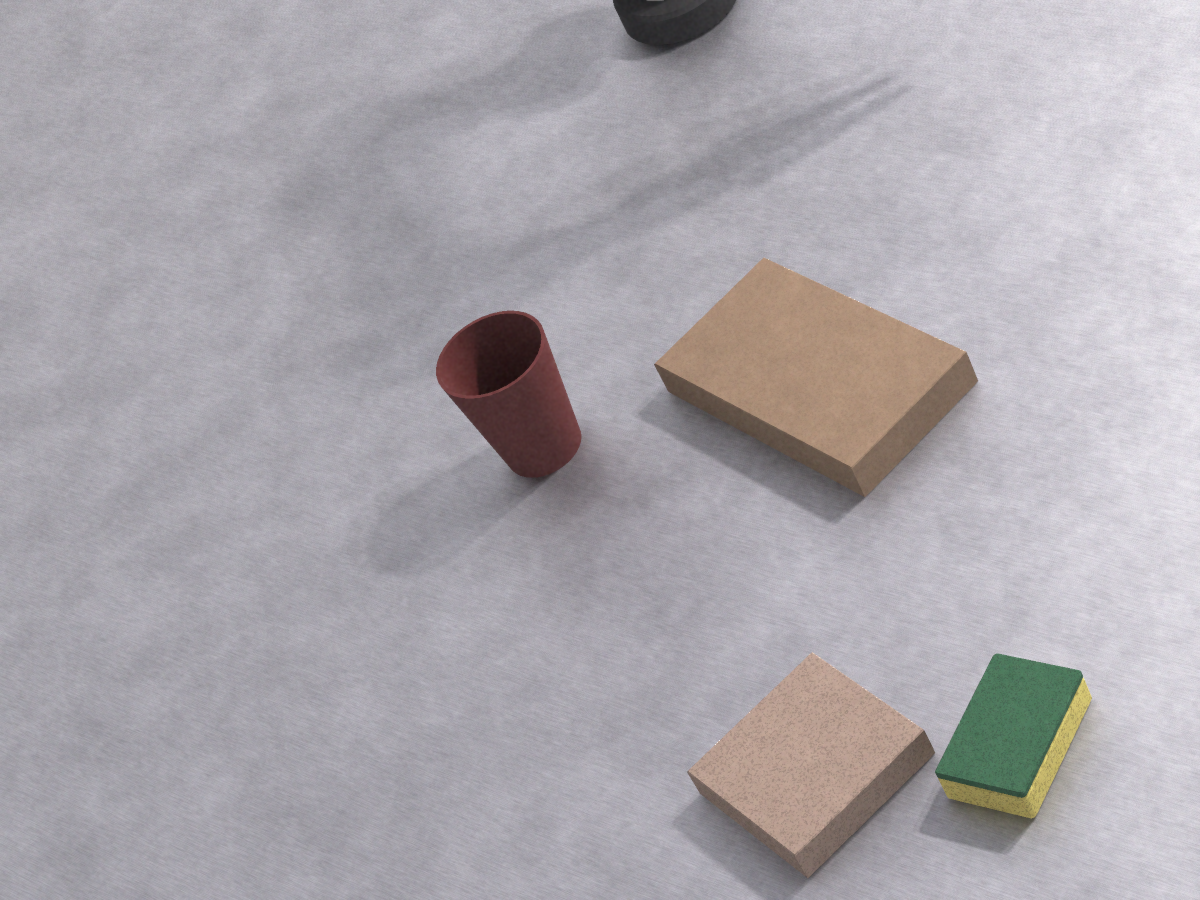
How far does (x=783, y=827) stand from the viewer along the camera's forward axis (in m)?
1.790

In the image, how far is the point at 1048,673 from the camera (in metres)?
1.790

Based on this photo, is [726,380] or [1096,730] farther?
[726,380]

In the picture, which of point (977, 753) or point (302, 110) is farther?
point (302, 110)

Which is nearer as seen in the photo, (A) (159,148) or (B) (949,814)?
(B) (949,814)

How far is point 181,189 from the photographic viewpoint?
259.2 cm

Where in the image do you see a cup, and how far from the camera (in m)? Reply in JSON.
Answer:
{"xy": [511, 391], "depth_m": 2.059}

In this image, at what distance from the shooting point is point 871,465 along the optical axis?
1.988 metres

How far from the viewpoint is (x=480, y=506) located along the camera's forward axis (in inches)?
84.45

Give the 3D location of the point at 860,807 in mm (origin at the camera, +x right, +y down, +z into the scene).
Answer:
(172, 236, 1793)

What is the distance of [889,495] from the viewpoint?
1.990 m

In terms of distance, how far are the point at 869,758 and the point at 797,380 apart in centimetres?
36.3

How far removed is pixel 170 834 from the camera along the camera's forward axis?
2034 millimetres

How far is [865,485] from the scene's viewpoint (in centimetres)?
199.2

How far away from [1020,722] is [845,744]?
4.74 inches

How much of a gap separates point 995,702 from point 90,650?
791 millimetres

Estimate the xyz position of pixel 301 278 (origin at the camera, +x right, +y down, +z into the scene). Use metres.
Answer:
(-0.267, -0.153, 2.429)

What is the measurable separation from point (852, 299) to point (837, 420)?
0.125 m
